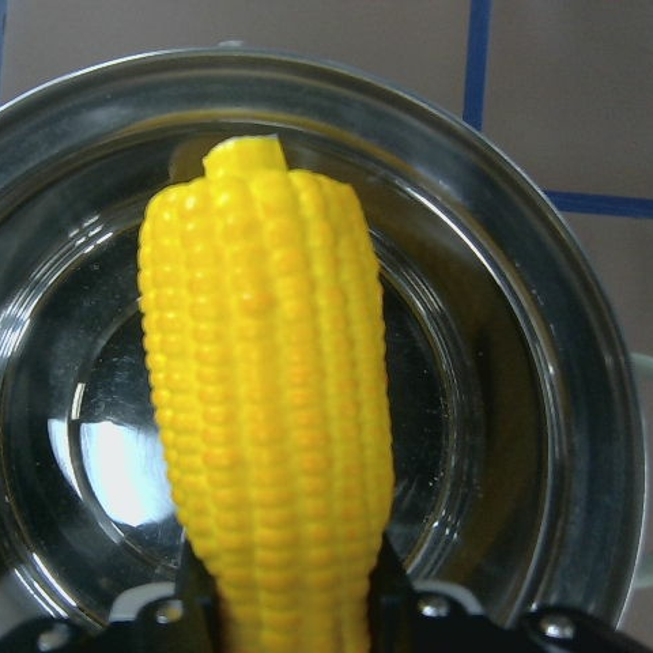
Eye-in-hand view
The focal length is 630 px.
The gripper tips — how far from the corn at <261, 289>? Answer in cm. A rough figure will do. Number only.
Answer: 7
